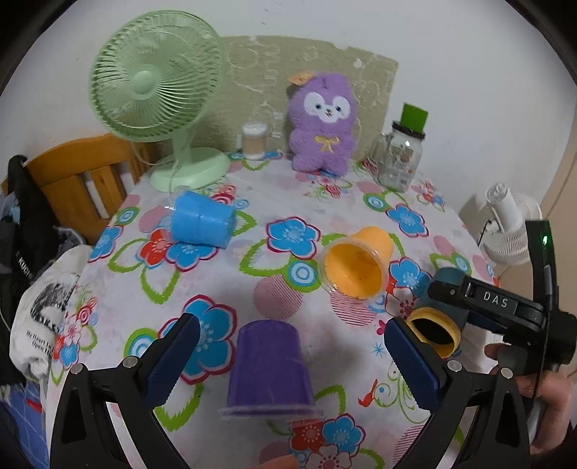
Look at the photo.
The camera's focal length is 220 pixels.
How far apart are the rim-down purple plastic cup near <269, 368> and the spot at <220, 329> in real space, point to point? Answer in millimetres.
roughly 95 mm
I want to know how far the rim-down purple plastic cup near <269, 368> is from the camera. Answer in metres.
Estimated at 0.132 m.
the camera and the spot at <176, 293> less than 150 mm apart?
no
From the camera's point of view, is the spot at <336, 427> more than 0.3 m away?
no
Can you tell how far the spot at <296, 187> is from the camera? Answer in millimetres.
I'd estimate 392 mm.
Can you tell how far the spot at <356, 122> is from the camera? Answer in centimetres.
It's about 44.5 cm away.
